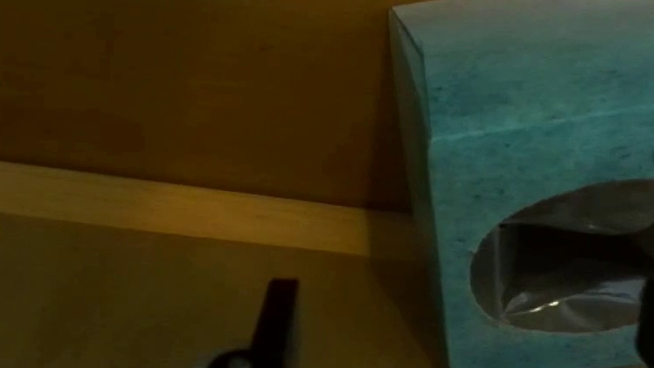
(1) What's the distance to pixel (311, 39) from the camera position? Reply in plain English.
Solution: Close to 12.1 in.
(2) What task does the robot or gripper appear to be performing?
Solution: Possibly approaching a tissue box
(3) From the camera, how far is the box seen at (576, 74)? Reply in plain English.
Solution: Depth: 8.0 in.
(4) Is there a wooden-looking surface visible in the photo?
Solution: Yes, a brown wooden-looking surface is visible.
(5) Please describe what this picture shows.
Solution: The dimly lit picture shows a blue-green tissue box with an oval, plastic-lined opening on the right, beside brown wooden-looking surfaces with a lighter strip, and dark gripper-like parts at the lower edge.
